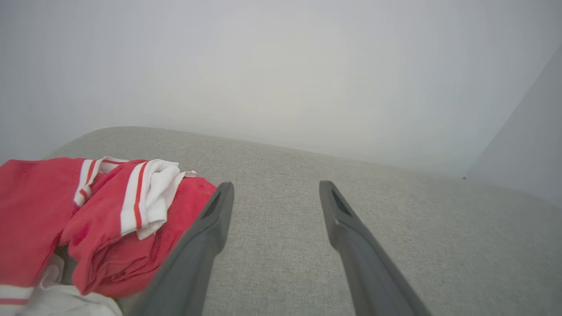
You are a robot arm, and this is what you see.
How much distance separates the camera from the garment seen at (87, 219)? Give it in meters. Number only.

0.162

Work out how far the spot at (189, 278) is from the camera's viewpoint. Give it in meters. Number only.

0.060

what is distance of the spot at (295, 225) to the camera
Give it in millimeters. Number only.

267

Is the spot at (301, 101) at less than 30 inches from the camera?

yes

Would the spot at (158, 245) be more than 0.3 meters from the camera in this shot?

no

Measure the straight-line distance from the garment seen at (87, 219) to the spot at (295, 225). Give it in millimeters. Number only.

201

